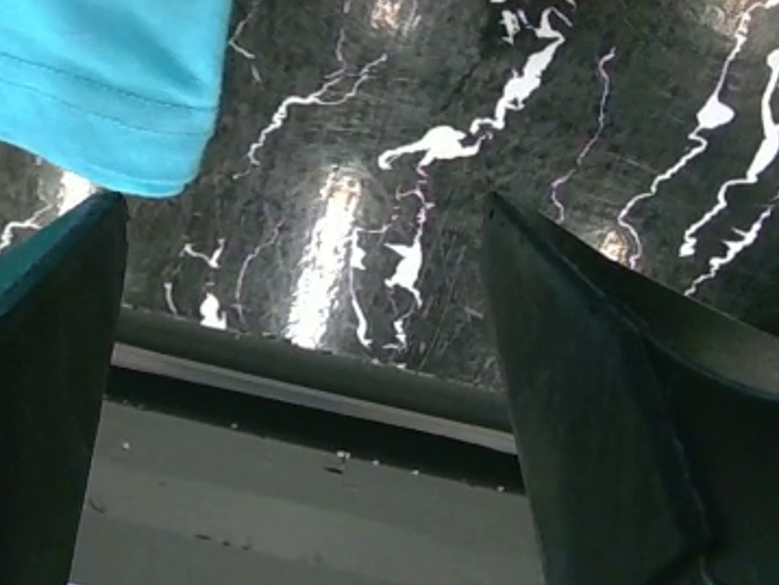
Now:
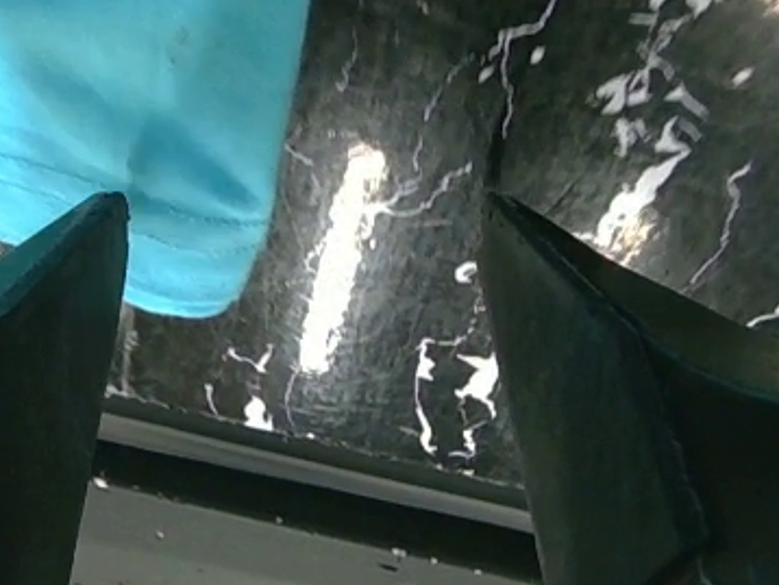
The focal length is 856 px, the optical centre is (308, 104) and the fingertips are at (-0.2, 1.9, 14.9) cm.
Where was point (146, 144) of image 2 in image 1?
[109, 35]
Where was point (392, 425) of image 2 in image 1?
[332, 318]
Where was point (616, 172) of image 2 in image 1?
[506, 59]
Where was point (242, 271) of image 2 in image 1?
[194, 155]
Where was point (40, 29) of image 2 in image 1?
out of view
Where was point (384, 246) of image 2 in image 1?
[317, 136]
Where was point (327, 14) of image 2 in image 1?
out of view
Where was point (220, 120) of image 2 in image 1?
[172, 12]
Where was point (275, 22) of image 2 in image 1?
out of view
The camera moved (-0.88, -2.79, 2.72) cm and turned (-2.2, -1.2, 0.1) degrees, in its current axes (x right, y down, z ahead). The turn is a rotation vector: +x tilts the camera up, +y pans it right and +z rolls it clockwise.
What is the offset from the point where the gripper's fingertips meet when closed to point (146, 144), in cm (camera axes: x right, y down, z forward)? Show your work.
Match in image 1: (109, 35)
Lens distortion: small
Corrected for the turn = (109, 35) rotated by (2.2, 1.2, -0.1) degrees = (127, 3)
Parallax in y = 3 - 144 = -141 px
Pixels from centre = 3 - 104 = -101 px
Depth = (focal length * move down - pixels from centre * move ahead) / parallax = (856 * (-2.79) - (-101) * 2.72) / (-141) = (-2388.24 - (-274.72)) / (-141) = -2113.52 / (-141) = 15.0 cm
Right of the camera = (x - centre x) * depth / focal length = (146 - 308) * 15.0 / 856 = -2.8 cm
Down from the camera = (y - centre y) * depth / focal length = (144 - 104) * 15.0 / 856 = 0.7 cm
Offset = (right, down, depth) - fingertips = (-2.8, 0.7, 15.0) - (-0.2, 1.9, 14.9) = (-2.6, -1.2, 0.1) cm
Between the fingers? maybe
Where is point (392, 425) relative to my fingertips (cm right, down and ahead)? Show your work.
Match in image 1: (332, 318)
Lens distortion: small
Corrected for the turn = (332, 318) rotated by (2.2, 1.2, -0.1) degrees = (350, 283)
Parallax in y = 283 - 425 = -142 px
Pixels from centre = 283 - 104 = 179 px
Depth = (focal length * move down - pixels from centre * move ahead) / parallax = (856 * (-2.79) - 179 * 2.72) / (-142) = (-2388.24 - 486.88) / (-142) = -2875.12 / (-142) = 20.2 cm
Right of the camera = (x - centre x) * depth / focal length = (392 - 308) * 20.2 / 856 = 2.0 cm
Down from the camera = (y - centre y) * depth / focal length = (425 - 104) * 20.2 / 856 = 7.6 cm
Offset = (right, down, depth) - fingertips = (2.0, 7.6, 20.2) - (-0.2, 1.9, 14.9) = (2.2, 5.7, 5.3) cm
Between the fingers? no
